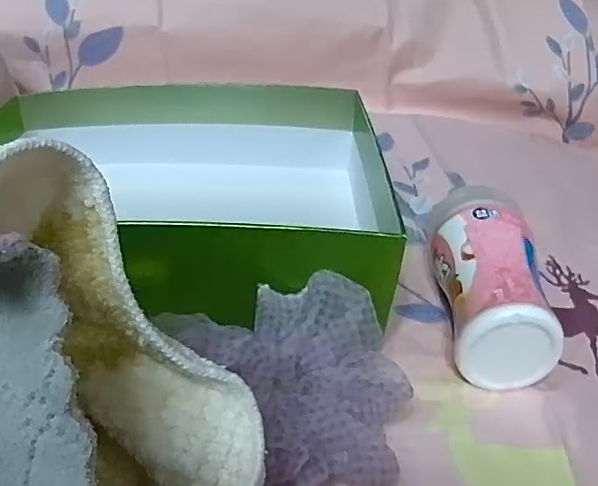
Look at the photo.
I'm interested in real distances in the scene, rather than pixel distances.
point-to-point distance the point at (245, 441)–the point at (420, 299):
0.189 m
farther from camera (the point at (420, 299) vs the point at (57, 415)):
the point at (420, 299)
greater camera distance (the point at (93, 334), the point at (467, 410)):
the point at (467, 410)
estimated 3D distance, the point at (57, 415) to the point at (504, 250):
0.240 m
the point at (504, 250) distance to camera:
0.276 m
